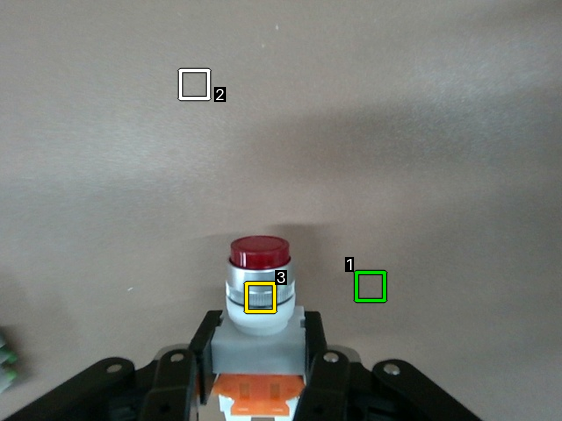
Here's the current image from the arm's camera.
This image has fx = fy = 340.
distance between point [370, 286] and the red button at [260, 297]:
0.07 meters
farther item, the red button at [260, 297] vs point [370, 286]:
point [370, 286]
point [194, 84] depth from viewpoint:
0.16 meters
